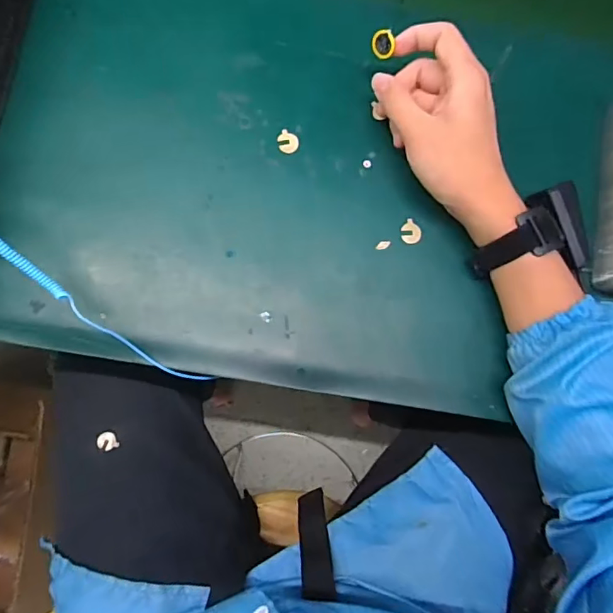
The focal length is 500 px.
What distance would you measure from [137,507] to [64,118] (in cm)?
37.5

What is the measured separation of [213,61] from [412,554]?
0.51m

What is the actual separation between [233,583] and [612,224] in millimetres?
482

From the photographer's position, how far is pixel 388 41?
0.40 m

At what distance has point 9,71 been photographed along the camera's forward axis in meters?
0.42

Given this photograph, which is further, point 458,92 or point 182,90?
point 182,90

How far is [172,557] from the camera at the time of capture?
50.3cm

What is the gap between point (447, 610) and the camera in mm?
502

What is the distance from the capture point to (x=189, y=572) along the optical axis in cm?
50.1

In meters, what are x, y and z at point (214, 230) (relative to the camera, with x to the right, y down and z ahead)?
(-0.077, -0.064, 0.420)

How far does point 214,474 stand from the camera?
59.0 centimetres

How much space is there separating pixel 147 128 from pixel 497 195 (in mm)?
290

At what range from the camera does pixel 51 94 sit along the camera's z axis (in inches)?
16.42

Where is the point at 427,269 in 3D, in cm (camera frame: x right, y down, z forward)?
(10.4, -3.2, 43.2)

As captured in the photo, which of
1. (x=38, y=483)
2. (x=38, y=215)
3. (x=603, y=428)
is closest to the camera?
(x=603, y=428)

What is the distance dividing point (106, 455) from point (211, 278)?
0.24 m

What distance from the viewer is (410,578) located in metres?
0.50

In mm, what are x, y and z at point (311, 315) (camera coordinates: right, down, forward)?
(4, 8, 421)

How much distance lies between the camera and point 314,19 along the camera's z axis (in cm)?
45.5

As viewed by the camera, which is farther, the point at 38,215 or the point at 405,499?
the point at 405,499

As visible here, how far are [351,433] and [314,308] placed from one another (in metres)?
0.77

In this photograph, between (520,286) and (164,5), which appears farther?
(164,5)

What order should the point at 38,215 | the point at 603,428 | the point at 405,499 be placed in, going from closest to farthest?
the point at 603,428
the point at 38,215
the point at 405,499
